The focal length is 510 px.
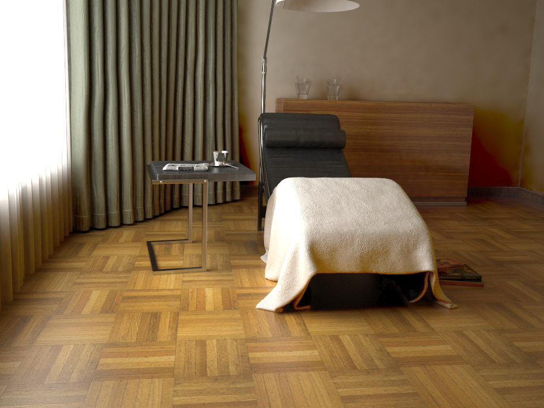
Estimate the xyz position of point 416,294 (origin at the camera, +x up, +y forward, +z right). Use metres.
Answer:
(-0.41, 2.40, 0.66)

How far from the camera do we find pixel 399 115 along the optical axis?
432 centimetres

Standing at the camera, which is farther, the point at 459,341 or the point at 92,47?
the point at 92,47

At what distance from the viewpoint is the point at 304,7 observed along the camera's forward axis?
2875 mm

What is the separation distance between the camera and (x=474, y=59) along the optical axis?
476 centimetres

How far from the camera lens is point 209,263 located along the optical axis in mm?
2865

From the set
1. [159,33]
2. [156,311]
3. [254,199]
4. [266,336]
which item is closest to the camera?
[266,336]

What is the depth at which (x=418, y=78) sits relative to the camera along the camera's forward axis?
15.5ft

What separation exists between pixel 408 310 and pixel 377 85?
9.33ft

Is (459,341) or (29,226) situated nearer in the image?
(459,341)

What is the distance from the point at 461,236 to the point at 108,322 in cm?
246

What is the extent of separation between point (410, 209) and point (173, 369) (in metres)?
1.28

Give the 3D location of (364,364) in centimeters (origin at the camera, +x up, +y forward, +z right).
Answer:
(-56, 187, 33)

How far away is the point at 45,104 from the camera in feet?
8.62

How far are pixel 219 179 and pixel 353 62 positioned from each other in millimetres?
2467

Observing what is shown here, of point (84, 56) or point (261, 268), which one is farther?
point (84, 56)

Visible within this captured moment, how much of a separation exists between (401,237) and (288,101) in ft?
7.11

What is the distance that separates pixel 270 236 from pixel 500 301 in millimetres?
1194

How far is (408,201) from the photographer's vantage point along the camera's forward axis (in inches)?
97.6

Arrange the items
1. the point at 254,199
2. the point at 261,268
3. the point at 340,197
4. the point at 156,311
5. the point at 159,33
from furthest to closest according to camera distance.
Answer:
the point at 254,199 → the point at 159,33 → the point at 261,268 → the point at 340,197 → the point at 156,311

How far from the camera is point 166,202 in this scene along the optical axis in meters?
3.96

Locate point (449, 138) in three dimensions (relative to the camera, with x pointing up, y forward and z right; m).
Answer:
(0.57, 4.43, 1.53)

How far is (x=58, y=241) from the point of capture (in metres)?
2.93
